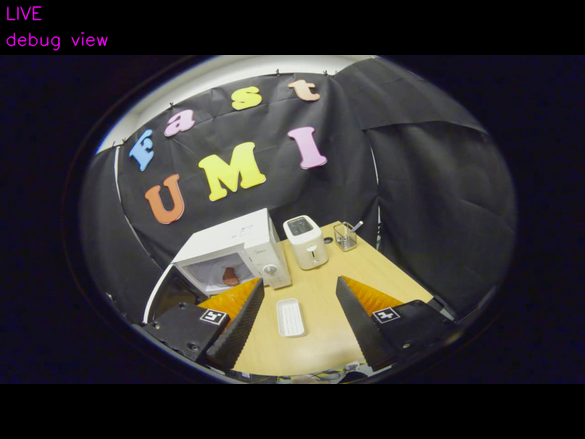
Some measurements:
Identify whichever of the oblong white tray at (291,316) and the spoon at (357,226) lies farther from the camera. the spoon
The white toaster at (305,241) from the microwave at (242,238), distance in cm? 21.1 cm
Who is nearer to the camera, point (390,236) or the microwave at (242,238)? the microwave at (242,238)
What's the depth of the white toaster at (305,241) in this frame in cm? 50.2 cm
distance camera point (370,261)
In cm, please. 49.8 cm
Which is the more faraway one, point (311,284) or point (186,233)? point (186,233)
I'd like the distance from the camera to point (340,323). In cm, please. 30.3 cm
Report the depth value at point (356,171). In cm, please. 86.7 cm
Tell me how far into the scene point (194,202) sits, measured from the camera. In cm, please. 74.4 cm
